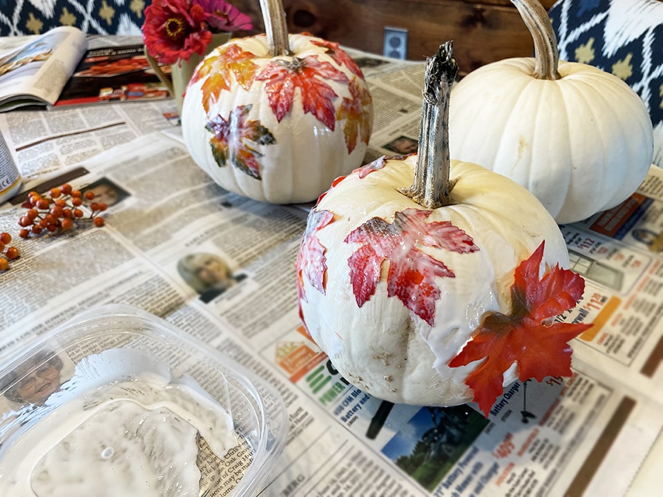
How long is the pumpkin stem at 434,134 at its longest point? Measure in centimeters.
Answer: It comes to about 9.7 cm.
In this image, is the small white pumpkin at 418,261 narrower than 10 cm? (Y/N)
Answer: N.
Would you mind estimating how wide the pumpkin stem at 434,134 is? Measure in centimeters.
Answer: Close to 1.7 cm.
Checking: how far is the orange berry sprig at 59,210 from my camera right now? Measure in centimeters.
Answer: Roughly 65.6 cm.
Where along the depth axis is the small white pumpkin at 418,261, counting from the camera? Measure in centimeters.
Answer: Somewhere near 40.4 cm.
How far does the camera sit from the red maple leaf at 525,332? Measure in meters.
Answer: Looks like 0.414 m.
